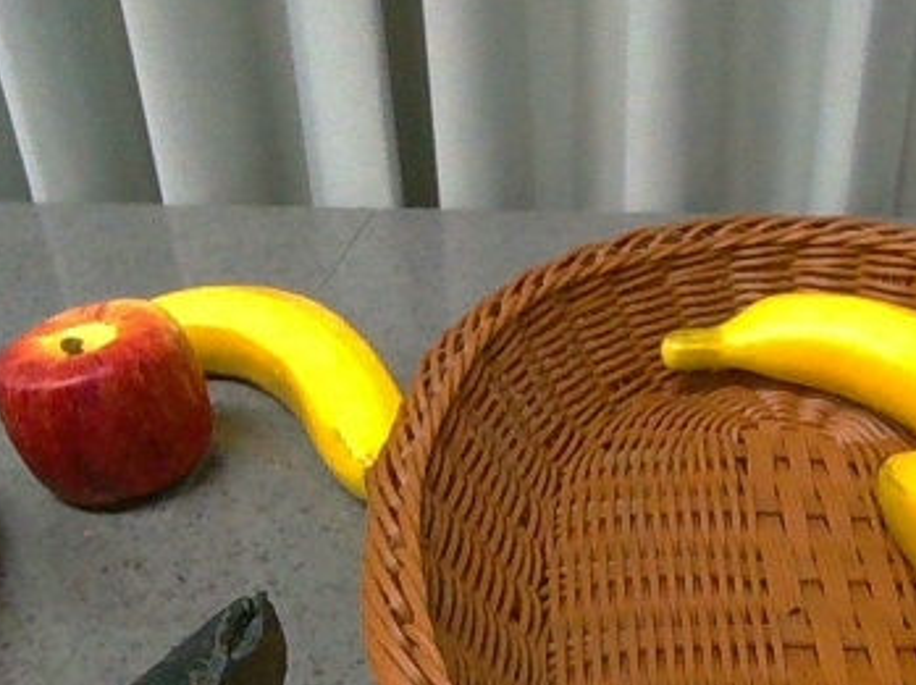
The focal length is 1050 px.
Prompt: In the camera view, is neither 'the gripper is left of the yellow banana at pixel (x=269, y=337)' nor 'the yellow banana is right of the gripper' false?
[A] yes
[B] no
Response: B

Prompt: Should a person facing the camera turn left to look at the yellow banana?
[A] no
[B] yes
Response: A

